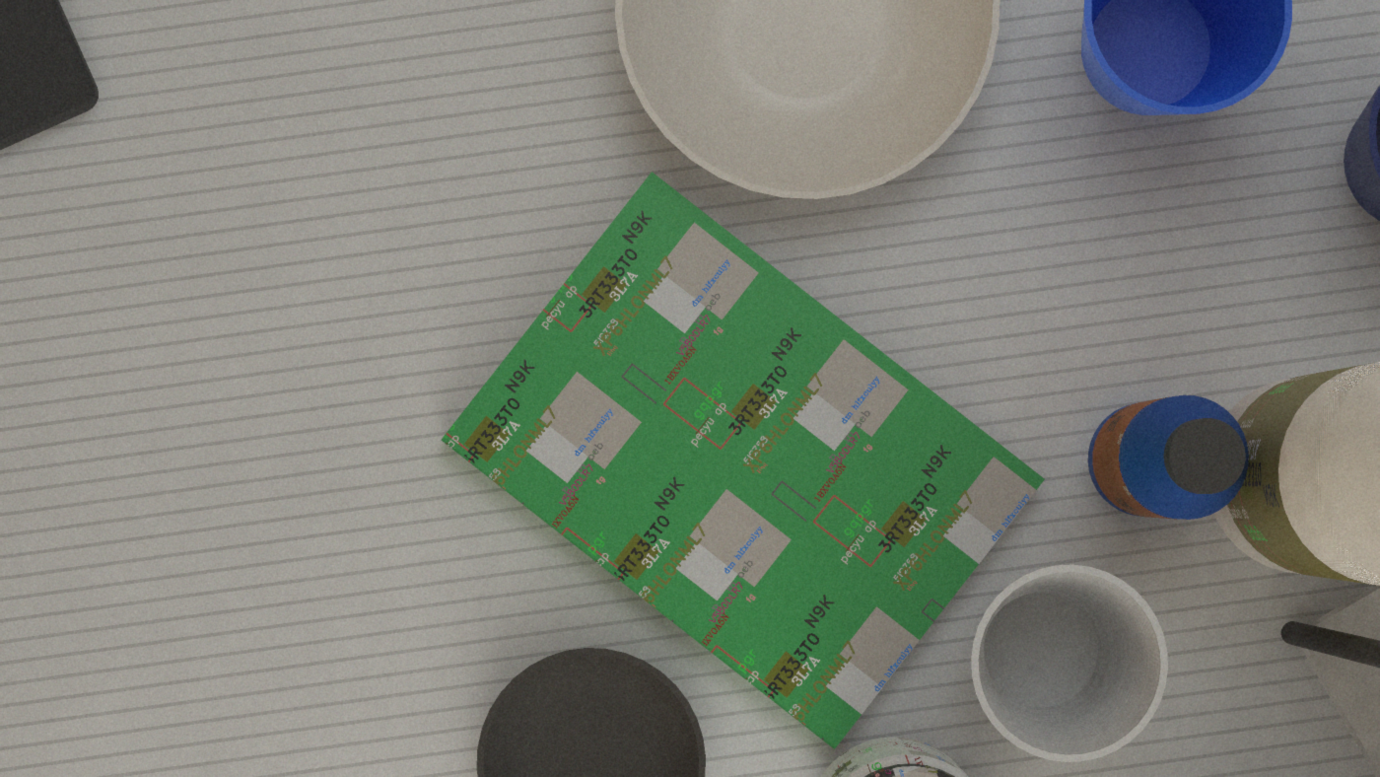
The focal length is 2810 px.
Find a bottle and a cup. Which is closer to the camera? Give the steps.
Bottle: pixel (1169, 458), depth ≈ 110.6 cm
Cup: pixel (1069, 663), depth ≈ 125.0 cm
Depths: 110.6 < 125.0
Answer: bottle
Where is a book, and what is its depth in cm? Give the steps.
Position in the image: (742, 459)
Opposite edges: (547, 305), (939, 614)
Size in pixels = sqrt((939 - 547)^2 + (614 - 305)^2) = 499 px
True size ≈ 22.0 cm
Distance = focal length * true size / size in pixels = 2810 * 22.0 / 499 = 123.9 cm
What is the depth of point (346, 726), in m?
1.253
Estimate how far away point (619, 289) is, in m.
1.243
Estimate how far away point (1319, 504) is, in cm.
103.8
